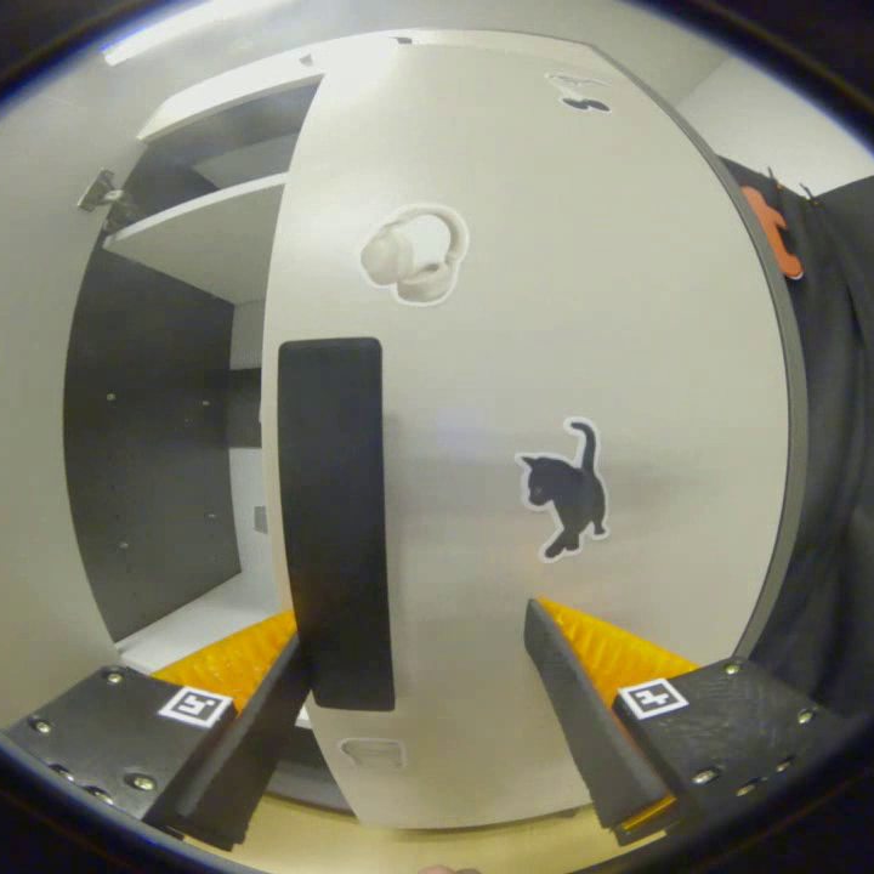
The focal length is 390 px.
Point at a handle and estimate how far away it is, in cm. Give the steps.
Position in the image: (333, 522)
Opposite edges: (281, 527), (385, 523)
Span in the image = √((385 − 281)² + (527 − 523)²) = 104 px
True span ≈ 3.2 cm
Depth = focal length × true span ÷ span in the image = 390 × 3.2 ÷ 104 = 12.0 cm
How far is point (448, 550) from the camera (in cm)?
14.2
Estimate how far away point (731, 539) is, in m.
0.135
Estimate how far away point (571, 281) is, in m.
0.134
